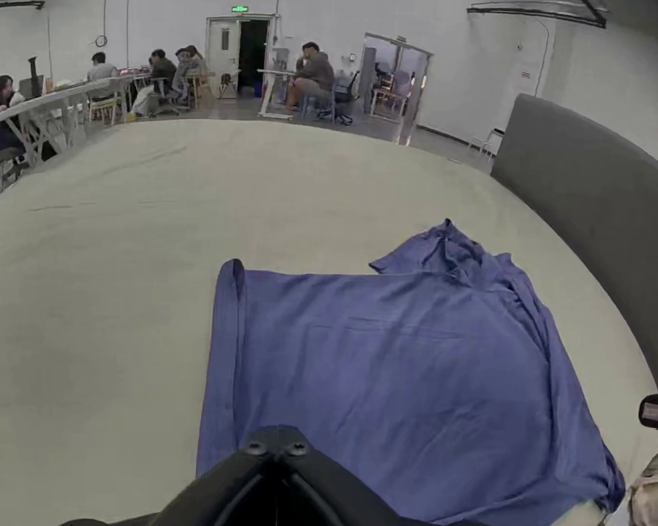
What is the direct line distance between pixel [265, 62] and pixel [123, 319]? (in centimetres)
That's roughly 699.4 cm.
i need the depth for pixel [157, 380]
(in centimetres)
Depth: 20.3 cm.
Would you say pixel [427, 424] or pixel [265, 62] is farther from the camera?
That's pixel [265, 62].
